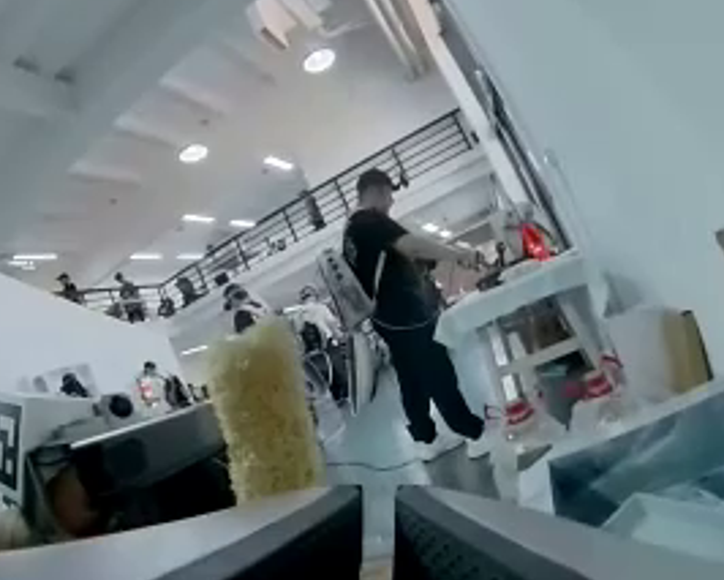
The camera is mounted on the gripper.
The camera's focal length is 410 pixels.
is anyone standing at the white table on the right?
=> yes, someone is standing there with their arms reaching over it.
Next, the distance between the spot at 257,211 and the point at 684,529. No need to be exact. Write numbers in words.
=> twenty-two feet
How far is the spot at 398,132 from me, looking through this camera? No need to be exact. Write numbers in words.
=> twenty feet
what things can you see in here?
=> there's a yellow spongy block, a white table, clear jugs with red tops, a black railing, ceiling lights, a cable on the floor and several people.
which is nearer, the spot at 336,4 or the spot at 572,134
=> the spot at 572,134
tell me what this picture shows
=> it's a tilted view past dark gripper jaws and a yellow spongy block into a bright, busy workspace, with a person in dark clothes working at a white table and more people in the background.
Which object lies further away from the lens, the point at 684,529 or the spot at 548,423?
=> the spot at 548,423
